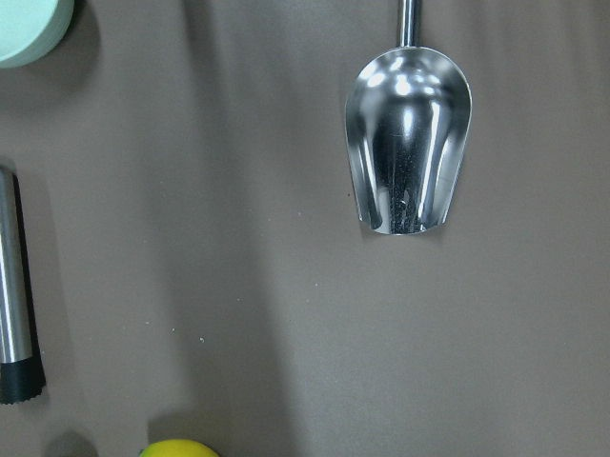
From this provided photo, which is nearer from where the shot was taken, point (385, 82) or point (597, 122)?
point (385, 82)

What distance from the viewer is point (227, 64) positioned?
1.251 ft

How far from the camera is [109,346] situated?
15.54 inches

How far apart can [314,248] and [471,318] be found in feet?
0.48

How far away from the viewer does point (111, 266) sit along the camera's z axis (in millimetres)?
392

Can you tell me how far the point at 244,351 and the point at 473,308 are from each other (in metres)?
0.20

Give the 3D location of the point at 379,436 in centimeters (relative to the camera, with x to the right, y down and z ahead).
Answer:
(6.4, 18.3, 38.4)

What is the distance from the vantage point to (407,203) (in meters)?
0.36

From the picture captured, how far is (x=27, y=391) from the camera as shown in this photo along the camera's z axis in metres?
0.38

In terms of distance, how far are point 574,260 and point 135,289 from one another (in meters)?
0.38

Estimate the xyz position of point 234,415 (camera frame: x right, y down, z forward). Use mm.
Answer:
(-63, 167, 390)

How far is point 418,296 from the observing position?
1.242 ft

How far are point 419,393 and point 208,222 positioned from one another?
0.776 feet

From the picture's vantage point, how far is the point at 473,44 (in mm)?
369

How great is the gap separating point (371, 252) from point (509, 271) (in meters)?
0.12

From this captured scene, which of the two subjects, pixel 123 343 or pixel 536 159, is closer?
pixel 536 159

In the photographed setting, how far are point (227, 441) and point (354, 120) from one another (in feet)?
0.98

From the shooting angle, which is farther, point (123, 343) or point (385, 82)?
point (123, 343)

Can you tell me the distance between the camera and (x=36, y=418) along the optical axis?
0.40 metres

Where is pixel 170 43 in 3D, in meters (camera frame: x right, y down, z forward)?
(-0.118, -0.160, 0.383)

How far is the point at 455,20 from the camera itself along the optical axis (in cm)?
36.9
